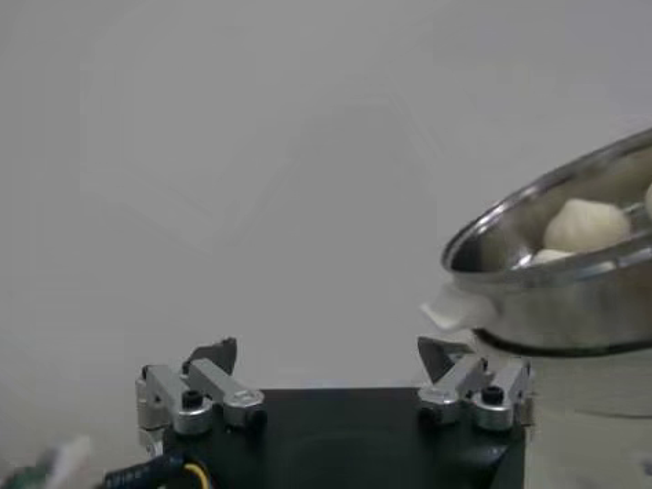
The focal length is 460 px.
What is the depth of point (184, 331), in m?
0.72
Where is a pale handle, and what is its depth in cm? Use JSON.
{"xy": [461, 310], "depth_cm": 37.8}
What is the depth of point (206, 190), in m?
0.69
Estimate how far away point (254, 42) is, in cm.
67.1
